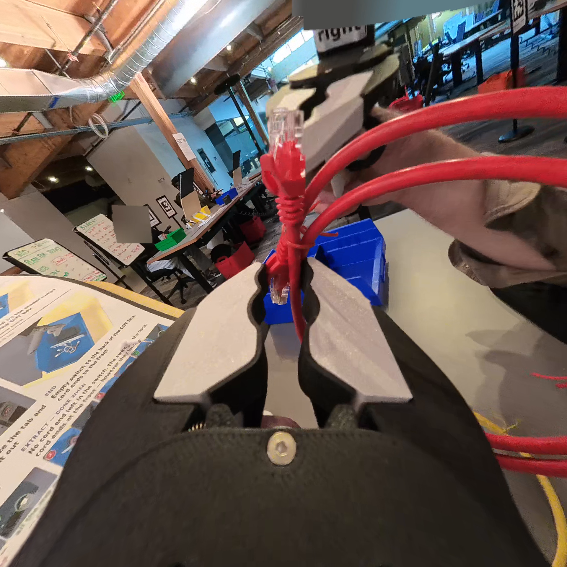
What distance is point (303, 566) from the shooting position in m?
0.036

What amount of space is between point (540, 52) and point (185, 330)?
6.391 meters

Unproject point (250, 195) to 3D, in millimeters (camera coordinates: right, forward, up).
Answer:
(-502, 3595, 1337)

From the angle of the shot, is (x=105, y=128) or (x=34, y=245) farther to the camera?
(x=105, y=128)

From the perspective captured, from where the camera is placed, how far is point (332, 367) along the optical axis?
7.0 centimetres

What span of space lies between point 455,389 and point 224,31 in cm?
484.5

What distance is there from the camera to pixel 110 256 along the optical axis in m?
1.409

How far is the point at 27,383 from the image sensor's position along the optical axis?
25.5cm

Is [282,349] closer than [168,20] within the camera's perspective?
Yes

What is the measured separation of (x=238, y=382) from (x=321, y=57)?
0.256 metres

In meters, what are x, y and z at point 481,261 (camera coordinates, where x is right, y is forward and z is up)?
(0.217, 0.261, 0.024)

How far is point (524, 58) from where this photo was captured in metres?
3.834

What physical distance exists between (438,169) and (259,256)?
3.103 m

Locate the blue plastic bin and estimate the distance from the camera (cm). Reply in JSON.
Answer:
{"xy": [353, 264], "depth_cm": 61.1}

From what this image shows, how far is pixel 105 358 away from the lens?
0.969ft

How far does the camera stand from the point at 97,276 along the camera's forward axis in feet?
4.234

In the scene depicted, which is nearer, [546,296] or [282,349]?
[546,296]

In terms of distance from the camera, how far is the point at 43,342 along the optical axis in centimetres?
28.8
